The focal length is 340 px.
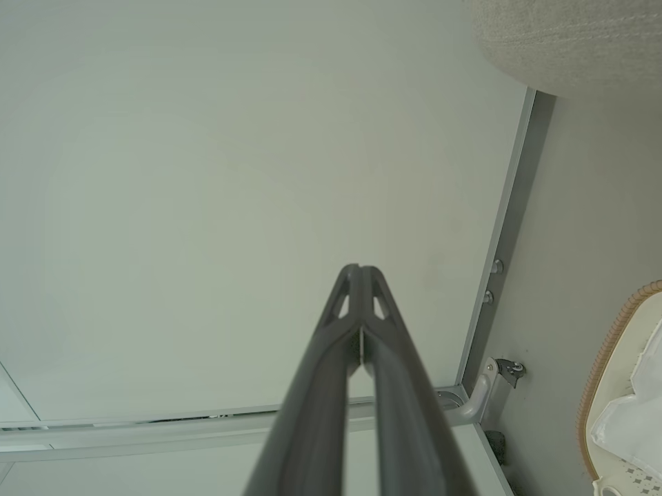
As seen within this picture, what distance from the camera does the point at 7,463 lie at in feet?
2.395

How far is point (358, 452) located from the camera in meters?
0.783

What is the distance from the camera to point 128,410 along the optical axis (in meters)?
0.871

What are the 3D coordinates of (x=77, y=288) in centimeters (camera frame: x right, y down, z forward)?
(-50.7, 8.3, 69.5)

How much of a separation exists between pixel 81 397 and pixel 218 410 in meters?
0.324

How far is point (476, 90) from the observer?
1.936ft

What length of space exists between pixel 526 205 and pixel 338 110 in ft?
1.537

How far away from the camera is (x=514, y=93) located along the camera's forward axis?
0.594 meters

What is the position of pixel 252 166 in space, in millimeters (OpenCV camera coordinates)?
(-141, -148, 622)

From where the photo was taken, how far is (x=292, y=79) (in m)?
0.567

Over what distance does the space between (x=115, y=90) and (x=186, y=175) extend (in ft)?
0.536

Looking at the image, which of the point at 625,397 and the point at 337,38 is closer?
the point at 625,397

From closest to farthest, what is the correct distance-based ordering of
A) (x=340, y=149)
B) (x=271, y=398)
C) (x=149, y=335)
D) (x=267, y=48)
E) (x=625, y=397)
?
1. (x=625, y=397)
2. (x=267, y=48)
3. (x=340, y=149)
4. (x=149, y=335)
5. (x=271, y=398)

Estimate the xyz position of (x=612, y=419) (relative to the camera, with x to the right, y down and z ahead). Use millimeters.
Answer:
(347, 212, 390)

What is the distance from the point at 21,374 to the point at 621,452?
3.723 feet

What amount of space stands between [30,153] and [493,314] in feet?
3.413

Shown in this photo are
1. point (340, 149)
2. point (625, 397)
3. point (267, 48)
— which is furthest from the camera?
point (340, 149)

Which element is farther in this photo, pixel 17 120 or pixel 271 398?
pixel 271 398

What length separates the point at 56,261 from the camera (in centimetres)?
66.2

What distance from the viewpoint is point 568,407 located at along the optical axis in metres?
0.621

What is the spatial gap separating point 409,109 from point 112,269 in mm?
647

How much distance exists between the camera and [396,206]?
685 millimetres

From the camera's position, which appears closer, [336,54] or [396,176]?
[336,54]
